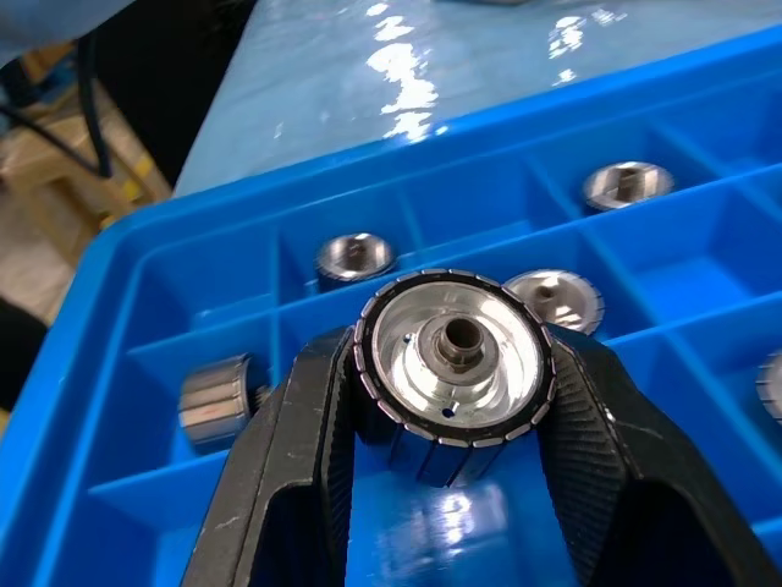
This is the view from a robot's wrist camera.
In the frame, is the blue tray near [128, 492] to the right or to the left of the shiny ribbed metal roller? Left
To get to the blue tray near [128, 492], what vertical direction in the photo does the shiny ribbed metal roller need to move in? Down
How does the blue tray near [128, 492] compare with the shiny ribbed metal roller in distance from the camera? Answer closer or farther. Farther
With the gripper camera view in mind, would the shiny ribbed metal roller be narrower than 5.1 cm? Yep
